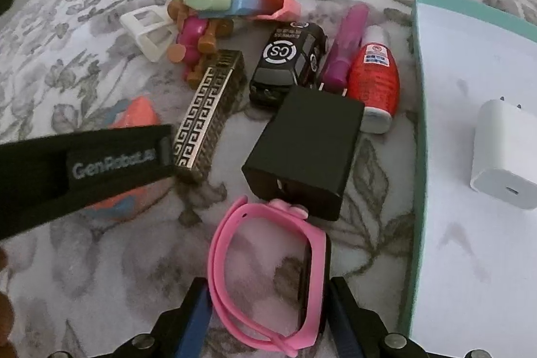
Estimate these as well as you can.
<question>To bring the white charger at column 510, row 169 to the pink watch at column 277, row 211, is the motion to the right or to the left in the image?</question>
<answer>Left.</answer>
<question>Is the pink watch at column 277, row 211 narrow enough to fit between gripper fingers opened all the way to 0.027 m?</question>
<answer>No.</answer>
